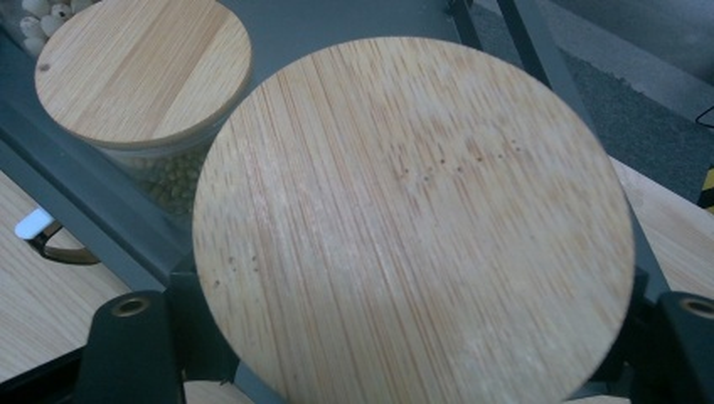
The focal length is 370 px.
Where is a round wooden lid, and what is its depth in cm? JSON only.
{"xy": [415, 251], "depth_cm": 6.1}
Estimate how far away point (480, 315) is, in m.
0.058
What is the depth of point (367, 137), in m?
0.068
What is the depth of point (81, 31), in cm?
12.3
